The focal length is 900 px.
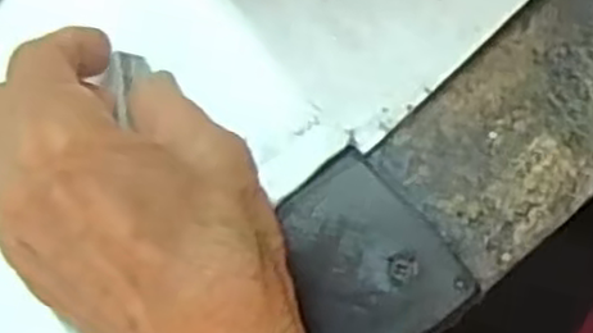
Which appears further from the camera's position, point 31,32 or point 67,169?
point 31,32

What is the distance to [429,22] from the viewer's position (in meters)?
0.29

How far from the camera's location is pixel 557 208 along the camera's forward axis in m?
0.28

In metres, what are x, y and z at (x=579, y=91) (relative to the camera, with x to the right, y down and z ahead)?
(0.092, -0.024, 0.291)

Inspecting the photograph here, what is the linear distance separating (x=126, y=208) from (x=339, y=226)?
0.241 feet

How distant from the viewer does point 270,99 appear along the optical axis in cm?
29.3

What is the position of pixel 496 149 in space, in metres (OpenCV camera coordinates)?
(0.064, -0.006, 0.286)

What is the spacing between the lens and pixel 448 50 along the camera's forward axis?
0.947ft

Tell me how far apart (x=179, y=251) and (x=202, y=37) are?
105 mm

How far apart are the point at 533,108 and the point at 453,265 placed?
6.2 cm

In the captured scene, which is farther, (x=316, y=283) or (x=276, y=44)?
(x=276, y=44)

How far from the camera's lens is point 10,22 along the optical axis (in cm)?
30.3

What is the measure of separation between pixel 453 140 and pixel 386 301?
60mm

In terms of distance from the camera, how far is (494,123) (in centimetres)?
28.8

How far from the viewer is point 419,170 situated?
0.28 meters

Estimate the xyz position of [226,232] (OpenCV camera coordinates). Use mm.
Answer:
(-17, 16, 221)

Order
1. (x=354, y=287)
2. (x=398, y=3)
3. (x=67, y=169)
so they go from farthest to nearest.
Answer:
1. (x=398, y=3)
2. (x=354, y=287)
3. (x=67, y=169)

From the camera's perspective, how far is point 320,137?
0.935 feet

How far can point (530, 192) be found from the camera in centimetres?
28.0

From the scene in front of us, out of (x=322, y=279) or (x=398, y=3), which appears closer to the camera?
(x=322, y=279)

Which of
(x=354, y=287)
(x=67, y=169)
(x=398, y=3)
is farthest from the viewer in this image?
(x=398, y=3)

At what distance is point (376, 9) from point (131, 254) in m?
0.12
